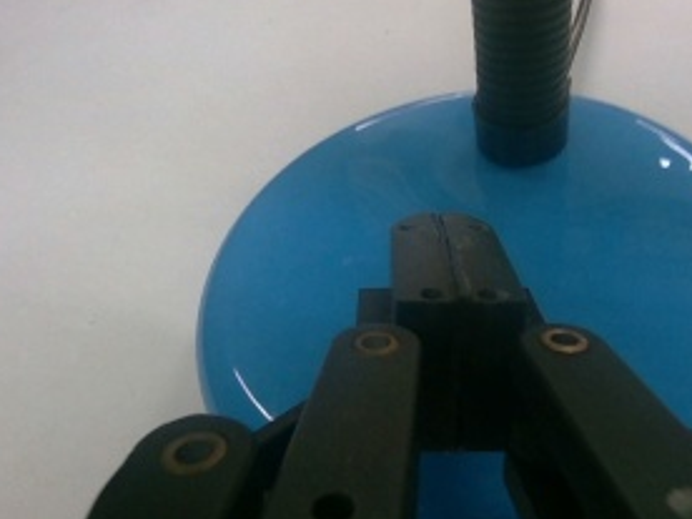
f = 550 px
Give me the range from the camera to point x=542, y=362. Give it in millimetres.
about 67 millimetres
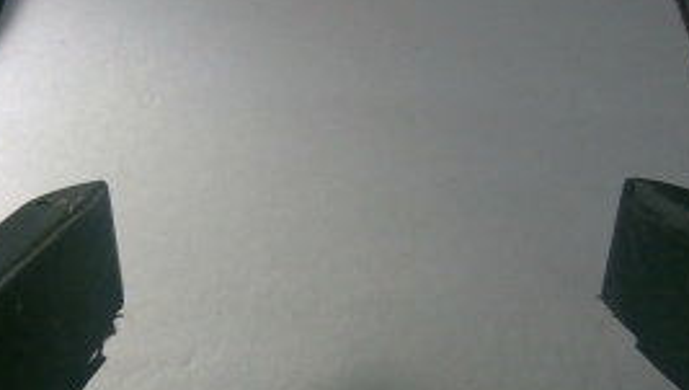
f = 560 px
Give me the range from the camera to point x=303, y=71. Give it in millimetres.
about 167 millimetres
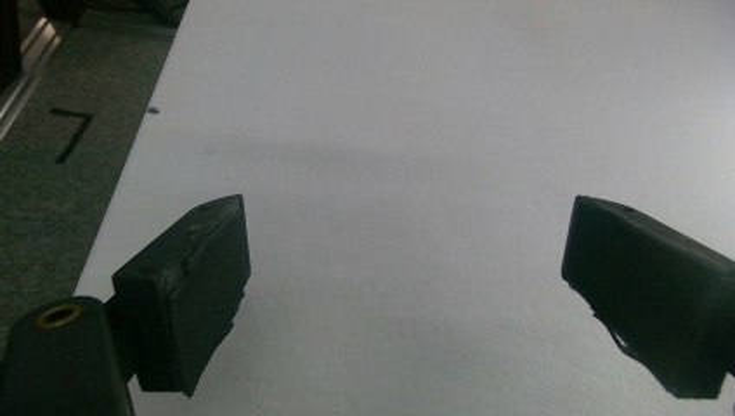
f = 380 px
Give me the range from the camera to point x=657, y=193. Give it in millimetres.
about 185 millimetres
